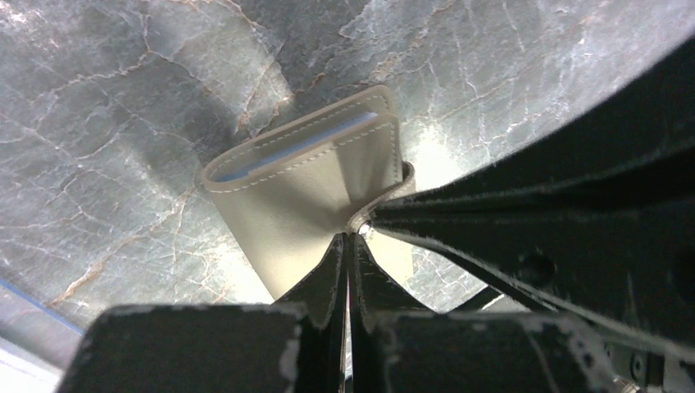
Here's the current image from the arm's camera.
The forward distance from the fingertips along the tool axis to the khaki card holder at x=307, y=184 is 1 centimetre.
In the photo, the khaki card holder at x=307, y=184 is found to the left of the gripper.
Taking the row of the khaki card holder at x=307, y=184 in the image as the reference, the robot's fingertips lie below it.
